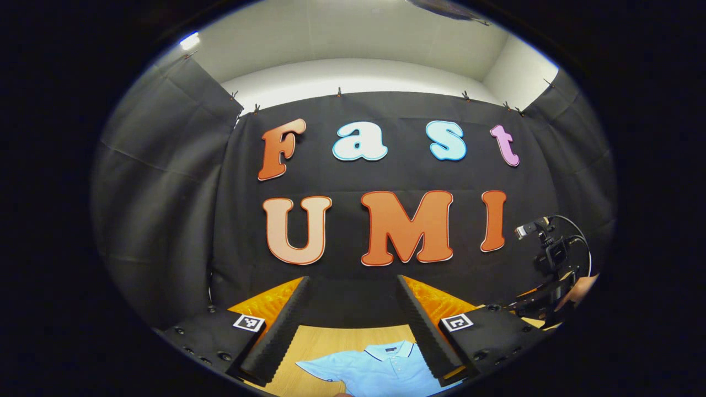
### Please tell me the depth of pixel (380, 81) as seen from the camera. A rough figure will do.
Roughly 40 inches.

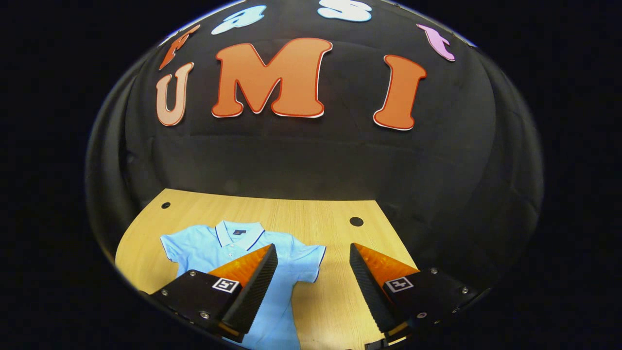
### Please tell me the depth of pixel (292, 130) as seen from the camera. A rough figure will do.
Roughly 17 inches.

